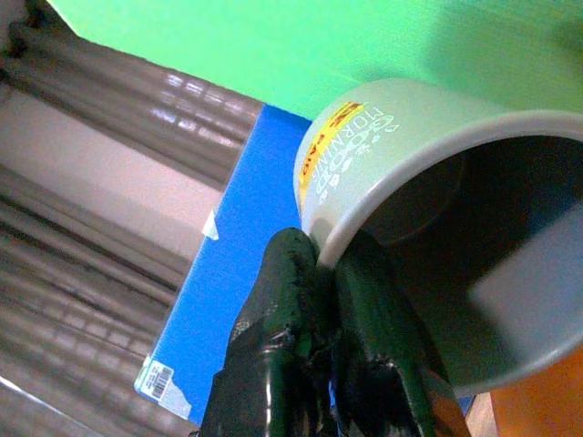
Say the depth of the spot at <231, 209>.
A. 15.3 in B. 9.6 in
A
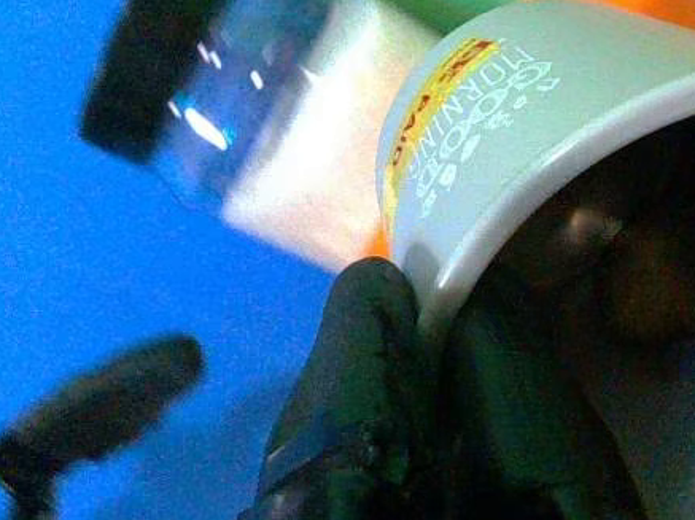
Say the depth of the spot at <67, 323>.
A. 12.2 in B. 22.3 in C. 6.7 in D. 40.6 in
A
